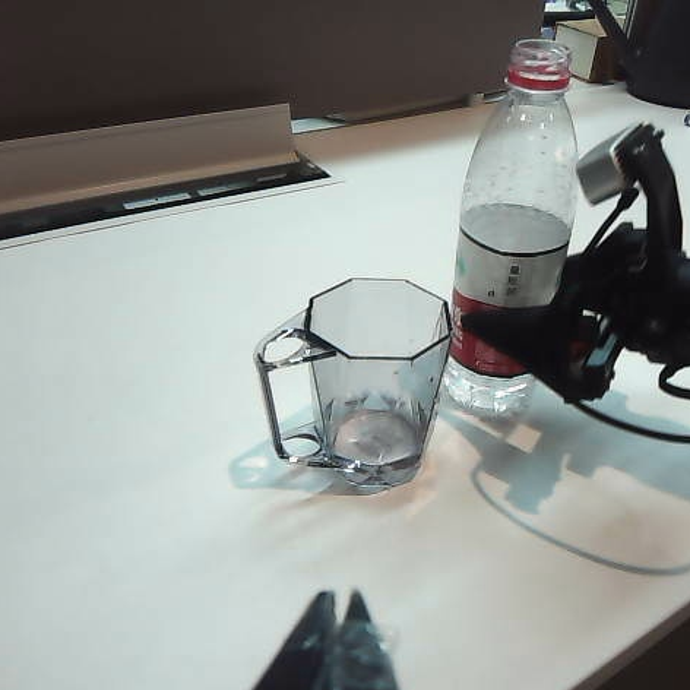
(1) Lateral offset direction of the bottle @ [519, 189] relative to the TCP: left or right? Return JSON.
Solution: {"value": "right"}
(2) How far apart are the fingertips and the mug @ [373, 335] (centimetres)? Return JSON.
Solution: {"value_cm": 29}
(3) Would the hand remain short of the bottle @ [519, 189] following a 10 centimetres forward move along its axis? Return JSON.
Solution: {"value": true}
